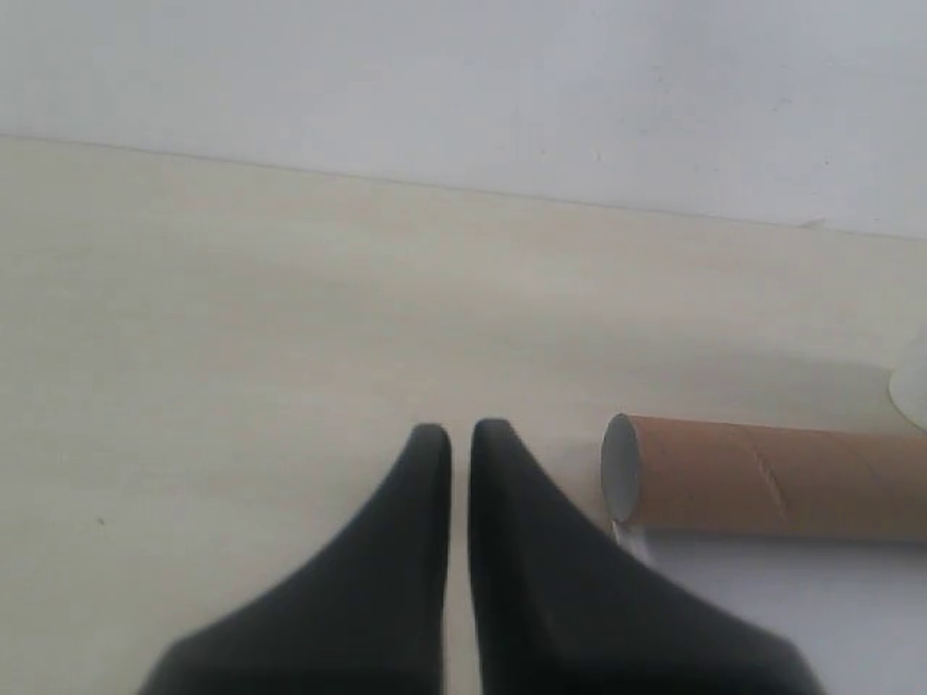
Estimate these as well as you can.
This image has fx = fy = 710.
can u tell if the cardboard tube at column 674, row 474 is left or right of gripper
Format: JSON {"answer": "right"}
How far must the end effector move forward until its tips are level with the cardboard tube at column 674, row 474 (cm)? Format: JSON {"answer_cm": 17.5}
